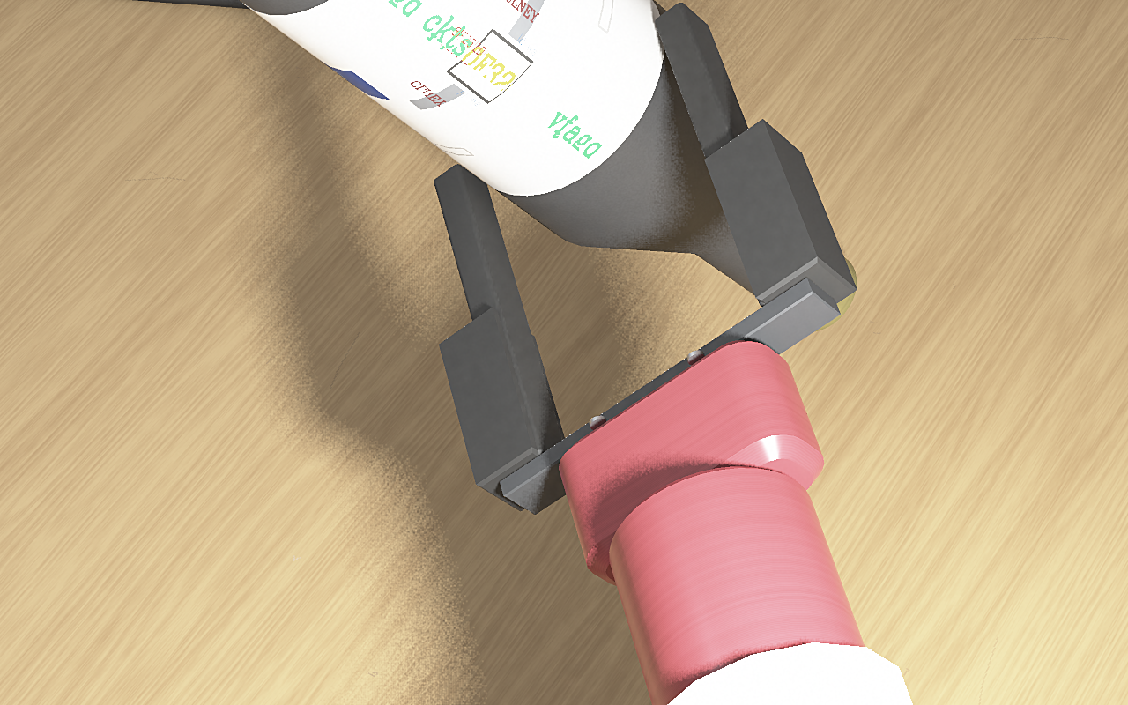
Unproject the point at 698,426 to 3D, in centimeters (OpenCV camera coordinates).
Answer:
(3.6, 1.9, 70.5)

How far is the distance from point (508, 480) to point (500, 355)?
4.0 cm

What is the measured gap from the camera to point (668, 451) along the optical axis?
70.8 cm

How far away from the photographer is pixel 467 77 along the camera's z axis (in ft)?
2.461

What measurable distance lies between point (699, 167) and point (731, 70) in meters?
0.216

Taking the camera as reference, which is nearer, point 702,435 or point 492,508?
point 702,435

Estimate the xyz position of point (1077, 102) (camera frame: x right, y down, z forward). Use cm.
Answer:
(19.5, -9.5, 101.1)

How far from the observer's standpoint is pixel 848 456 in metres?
0.895

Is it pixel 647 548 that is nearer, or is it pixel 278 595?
pixel 647 548

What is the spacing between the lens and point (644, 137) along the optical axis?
2.598 feet

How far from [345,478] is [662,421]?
0.651 ft

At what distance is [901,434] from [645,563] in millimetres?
243

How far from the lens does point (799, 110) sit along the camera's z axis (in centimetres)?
100.5

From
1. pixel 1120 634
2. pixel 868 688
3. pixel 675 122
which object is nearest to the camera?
pixel 868 688

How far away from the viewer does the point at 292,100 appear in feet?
3.286

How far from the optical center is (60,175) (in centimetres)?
97.3

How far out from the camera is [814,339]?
929mm
